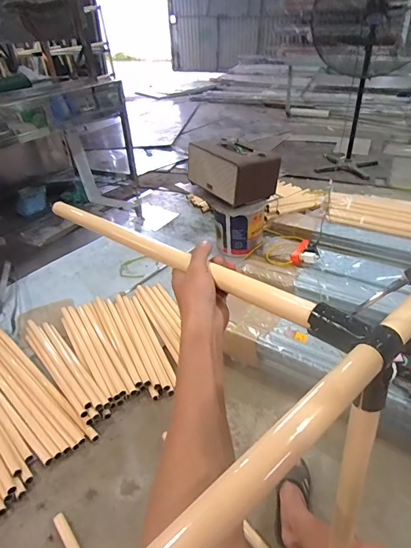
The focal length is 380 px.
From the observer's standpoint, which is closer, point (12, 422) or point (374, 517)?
point (374, 517)

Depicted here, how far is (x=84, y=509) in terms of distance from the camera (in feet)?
3.42

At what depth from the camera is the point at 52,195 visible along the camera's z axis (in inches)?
104.52

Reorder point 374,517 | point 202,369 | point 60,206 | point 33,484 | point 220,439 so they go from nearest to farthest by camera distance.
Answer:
point 220,439, point 202,369, point 60,206, point 374,517, point 33,484

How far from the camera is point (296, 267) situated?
5.950 ft

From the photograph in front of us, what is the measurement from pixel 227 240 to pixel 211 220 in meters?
0.43

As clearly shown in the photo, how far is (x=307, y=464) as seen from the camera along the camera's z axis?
3.603 ft

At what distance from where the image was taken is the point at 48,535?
102.2 centimetres

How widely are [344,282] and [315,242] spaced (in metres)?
0.42

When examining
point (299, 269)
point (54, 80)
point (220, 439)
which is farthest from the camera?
point (54, 80)

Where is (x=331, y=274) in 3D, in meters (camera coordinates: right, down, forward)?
(0.575, 0.001, 1.735)

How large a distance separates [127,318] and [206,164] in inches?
31.40

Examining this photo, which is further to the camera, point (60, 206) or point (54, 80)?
point (54, 80)

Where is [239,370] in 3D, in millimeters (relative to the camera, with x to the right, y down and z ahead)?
(130, 365, 1440)

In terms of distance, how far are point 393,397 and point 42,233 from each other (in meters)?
2.21

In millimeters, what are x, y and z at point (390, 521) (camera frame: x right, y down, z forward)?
(472, 632, 970)

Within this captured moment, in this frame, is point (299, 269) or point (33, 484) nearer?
point (33, 484)

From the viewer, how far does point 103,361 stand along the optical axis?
1.43m

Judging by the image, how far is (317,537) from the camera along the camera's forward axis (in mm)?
839

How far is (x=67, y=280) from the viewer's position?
1.96 metres

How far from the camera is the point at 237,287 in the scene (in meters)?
0.45

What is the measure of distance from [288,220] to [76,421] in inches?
61.75

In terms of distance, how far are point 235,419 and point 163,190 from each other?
6.414 ft
